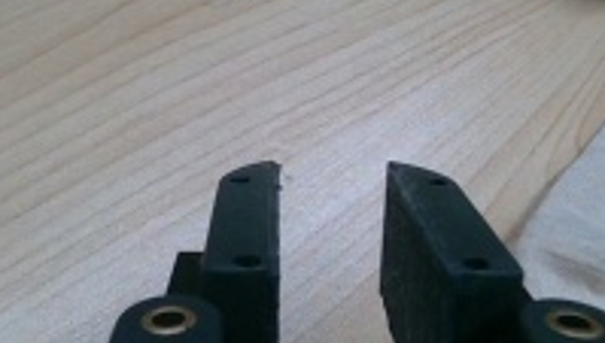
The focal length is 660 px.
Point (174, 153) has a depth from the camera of 17cm.
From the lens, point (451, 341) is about 8cm away.
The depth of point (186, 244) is 16cm.
